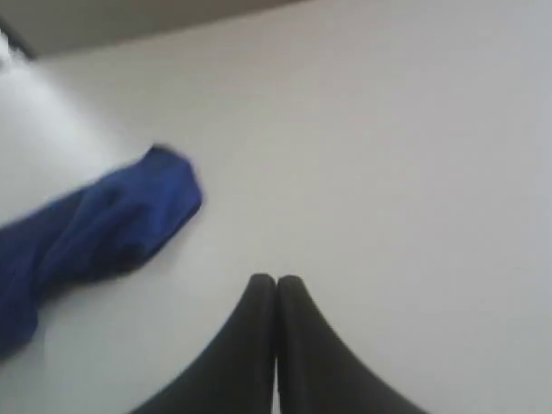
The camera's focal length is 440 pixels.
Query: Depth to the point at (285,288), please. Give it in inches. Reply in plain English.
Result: The estimated depth of the point at (285,288) from the camera is 4.2 inches.
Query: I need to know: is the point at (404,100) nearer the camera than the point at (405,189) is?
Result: no
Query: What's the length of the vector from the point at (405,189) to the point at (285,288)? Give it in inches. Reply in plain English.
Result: In the real scene, the point at (405,189) and the point at (285,288) are separated by 11.9 inches, point to point.
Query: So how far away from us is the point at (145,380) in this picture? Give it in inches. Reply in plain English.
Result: The camera is separated from the point at (145,380) by 14.1 inches.
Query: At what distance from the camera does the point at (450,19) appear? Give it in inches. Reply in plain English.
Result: The distance between the lens and the point at (450,19) is 19.9 inches.
